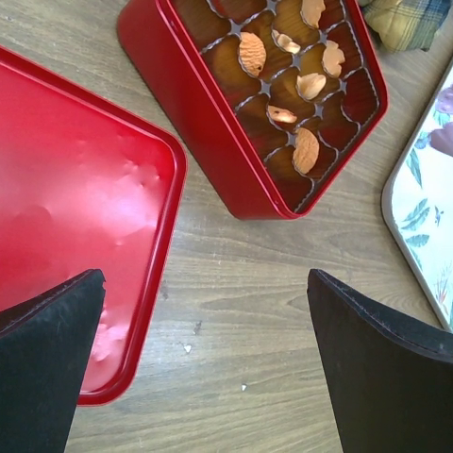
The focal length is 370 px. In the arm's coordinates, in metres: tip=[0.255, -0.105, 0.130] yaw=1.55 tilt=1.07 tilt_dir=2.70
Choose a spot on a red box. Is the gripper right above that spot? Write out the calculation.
Red box: pixel (162, 49)
Where the gripper would land: (102, 267)
Error right in the image: about 0.020 m
Error up in the image: about 0.134 m
Image right, in the arm's axes = (cos(yaw), sin(yaw)) = (cos(1.55), sin(1.55)) = (0.021, 1.000)
Image up, in the arm's axes = (-sin(yaw), cos(yaw)) = (-1.000, 0.021)
Move = error right * image right + error up * image up = 0.020 * (0.021, 1.000) + 0.134 * (-1.000, 0.021) = (-0.134, 0.023) m
Target = tip + move = (0.255, -0.105) + (-0.134, 0.023) = (0.121, -0.082) m
Length of the move = sqrt((-0.134)^2 + 0.023^2) = 0.136 m
Lined up (within 0.02 m)? 0.136 >= 0.02, so no
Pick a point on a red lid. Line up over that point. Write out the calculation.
Red lid: pixel (44, 184)
Where the gripper would land: (102, 267)
Error right in the image: about -0.037 m
Error up in the image: about 0.050 m
Image right, in the arm's axes = (cos(yaw), sin(yaw)) = (cos(1.55), sin(1.55)) = (0.021, 1.000)
Image up, in the arm's axes = (-sin(yaw), cos(yaw)) = (-1.000, 0.021)
Move = error right * image right + error up * image up = -0.037 * (0.021, 1.000) + 0.050 * (-1.000, 0.021) = (-0.051, -0.036) m
Target = tip + move = (0.255, -0.105) + (-0.051, -0.036) = (0.204, -0.141) m
Length of the move = sqrt((-0.051)^2 + (-0.036)^2) = 0.062 m
Lined up before moving (within 0.02 m)? 0.062 >= 0.02, so no
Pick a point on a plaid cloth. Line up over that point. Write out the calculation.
Plaid cloth: pixel (406, 24)
Where the gripper would land: (102, 267)
Error right in the image: about 0.317 m
Error up in the image: about 0.262 m
Image right, in the arm's axes = (cos(yaw), sin(yaw)) = (cos(1.55), sin(1.55)) = (0.021, 1.000)
Image up, in the arm's axes = (-sin(yaw), cos(yaw)) = (-1.000, 0.021)
Move = error right * image right + error up * image up = 0.317 * (0.021, 1.000) + 0.262 * (-1.000, 0.021) = (-0.255, 0.323) m
Target = tip + move = (0.255, -0.105) + (-0.255, 0.323) = (0.000, 0.218) m
Length of the move = sqrt((-0.255)^2 + 0.323^2) = 0.412 m
Lined up before moving (within 0.02 m)? 0.412 >= 0.02, so no
